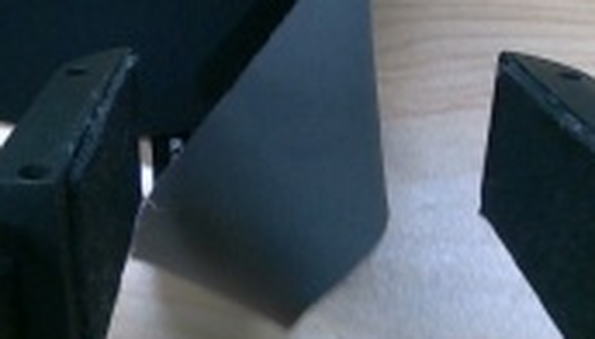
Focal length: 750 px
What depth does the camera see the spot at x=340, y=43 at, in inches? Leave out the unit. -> 4.0
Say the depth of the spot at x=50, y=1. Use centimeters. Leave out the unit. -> 18.3
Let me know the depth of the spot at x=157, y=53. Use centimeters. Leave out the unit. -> 18.0
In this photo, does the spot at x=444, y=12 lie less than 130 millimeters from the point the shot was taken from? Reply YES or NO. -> NO
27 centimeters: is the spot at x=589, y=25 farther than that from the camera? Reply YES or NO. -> NO
